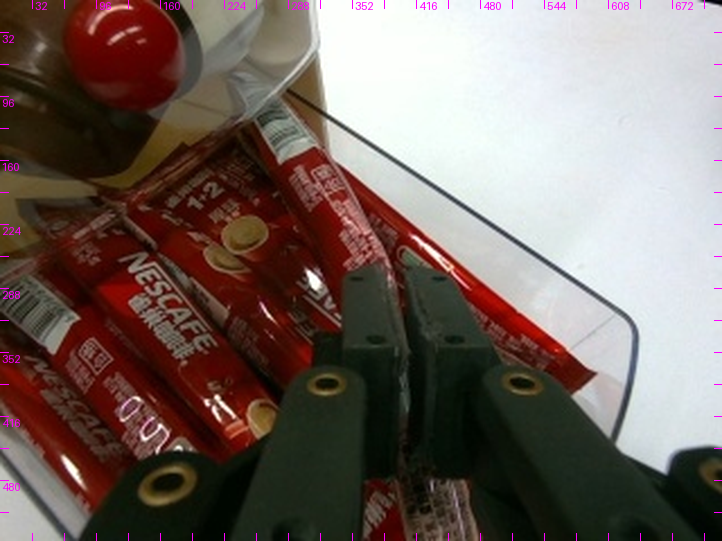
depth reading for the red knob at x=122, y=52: 72mm
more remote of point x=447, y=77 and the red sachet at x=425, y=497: Point x=447, y=77
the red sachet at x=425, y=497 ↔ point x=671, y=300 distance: 168mm
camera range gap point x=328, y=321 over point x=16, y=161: 38mm
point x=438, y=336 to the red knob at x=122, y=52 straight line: 65mm
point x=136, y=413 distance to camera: 117mm
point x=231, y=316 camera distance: 132mm
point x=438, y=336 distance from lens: 79mm
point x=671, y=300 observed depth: 201mm
